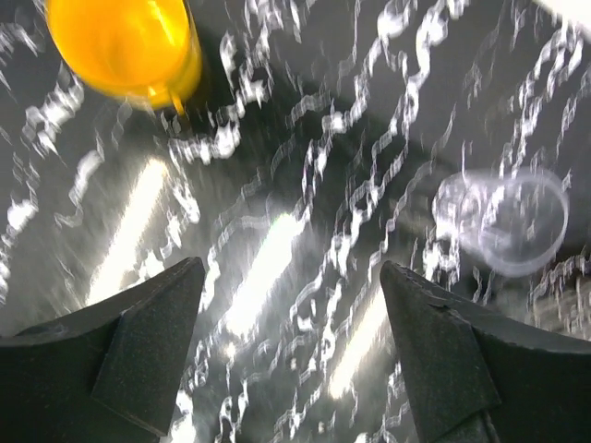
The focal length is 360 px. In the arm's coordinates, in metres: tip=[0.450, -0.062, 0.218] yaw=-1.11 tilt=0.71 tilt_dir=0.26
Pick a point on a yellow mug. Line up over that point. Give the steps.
Yellow mug: pixel (134, 50)
Going straight down, the gripper lands at: (258, 208)
Offset right in the image ≈ -0.104 m
Offset up in the image ≈ 0.137 m
Image right, in the arm's axes = (cos(yaw), sin(yaw)) = (cos(-1.11), sin(-1.11)) = (0.445, -0.896)
Image up, in the arm's axes = (-sin(yaw), cos(yaw)) = (0.896, 0.445)
Move = offset right * image right + offset up * image up = -0.104 * (0.445, -0.896) + 0.137 * (0.896, 0.445) = (0.076, 0.154) m
Goal = tip + move = (0.450, -0.062) + (0.076, 0.154) = (0.526, 0.092) m
Distance to move = sqrt(0.076^2 + 0.154^2) = 0.172 m
Lined up before the move (within 0.02 m)? 0.172 >= 0.02, so no
